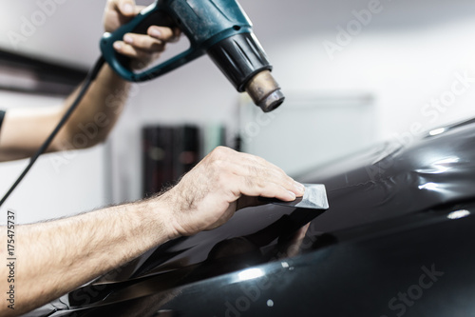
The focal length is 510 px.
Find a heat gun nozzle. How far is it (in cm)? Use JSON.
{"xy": [265, 91], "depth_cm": 68.8}
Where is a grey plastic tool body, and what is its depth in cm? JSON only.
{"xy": [308, 198], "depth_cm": 56.0}
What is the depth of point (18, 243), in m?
0.542
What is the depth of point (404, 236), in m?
0.476
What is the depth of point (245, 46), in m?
0.728
